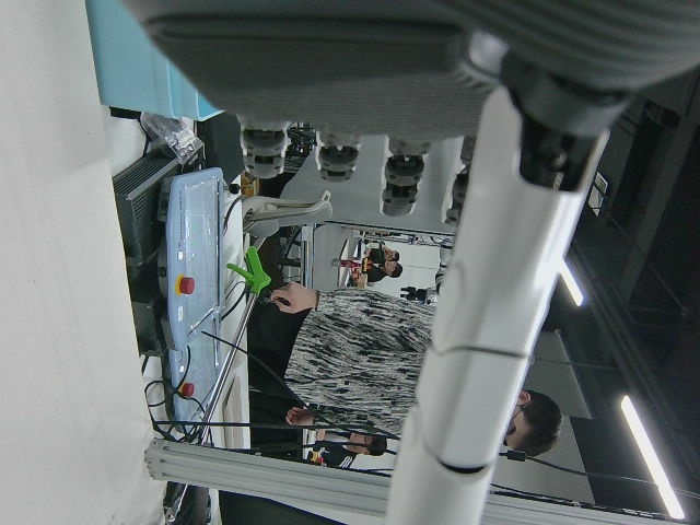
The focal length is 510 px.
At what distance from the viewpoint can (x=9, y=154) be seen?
1.541 ft

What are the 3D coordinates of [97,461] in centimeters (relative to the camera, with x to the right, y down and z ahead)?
(-34.5, 27.2, 68.3)

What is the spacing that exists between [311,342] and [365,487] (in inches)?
37.11

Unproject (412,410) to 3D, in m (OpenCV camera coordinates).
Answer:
(0.016, 0.041, 0.137)

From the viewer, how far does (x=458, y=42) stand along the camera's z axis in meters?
0.08

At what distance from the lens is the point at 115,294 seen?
0.68m

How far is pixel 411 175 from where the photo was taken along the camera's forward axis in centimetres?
19.6

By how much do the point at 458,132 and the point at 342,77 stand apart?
0.093 ft

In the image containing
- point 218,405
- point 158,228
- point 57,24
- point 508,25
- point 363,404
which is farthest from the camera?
point 363,404

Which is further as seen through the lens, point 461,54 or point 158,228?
point 158,228

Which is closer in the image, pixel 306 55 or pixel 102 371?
pixel 306 55

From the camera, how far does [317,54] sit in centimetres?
8.4

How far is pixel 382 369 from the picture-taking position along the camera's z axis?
5.433ft

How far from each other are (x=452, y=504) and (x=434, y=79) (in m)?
0.11

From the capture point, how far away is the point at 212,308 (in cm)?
99.5

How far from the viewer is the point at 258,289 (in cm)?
132.8

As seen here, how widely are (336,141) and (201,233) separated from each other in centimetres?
77.1

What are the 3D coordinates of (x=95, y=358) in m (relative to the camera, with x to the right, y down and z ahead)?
(-0.330, 0.126, 0.649)

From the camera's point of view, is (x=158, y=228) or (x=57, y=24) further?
(x=158, y=228)

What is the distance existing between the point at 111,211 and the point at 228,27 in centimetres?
62.9

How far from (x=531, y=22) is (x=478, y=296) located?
56mm

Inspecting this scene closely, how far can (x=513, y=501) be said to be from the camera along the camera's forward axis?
0.77 meters

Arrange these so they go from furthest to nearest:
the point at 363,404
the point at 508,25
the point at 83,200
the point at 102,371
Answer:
the point at 363,404, the point at 102,371, the point at 83,200, the point at 508,25
